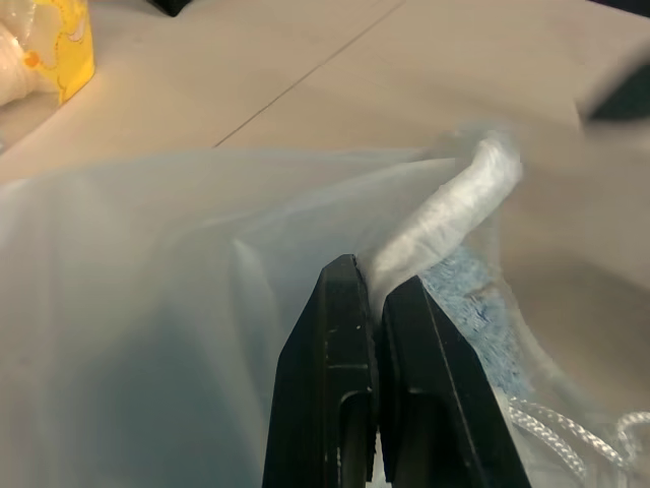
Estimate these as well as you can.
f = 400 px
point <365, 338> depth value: 6.5 cm.
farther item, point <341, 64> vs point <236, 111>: Point <341, 64>.
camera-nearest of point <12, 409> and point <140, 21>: Point <12, 409>.
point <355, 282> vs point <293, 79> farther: Point <293, 79>.
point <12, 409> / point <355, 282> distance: 14.9 cm.
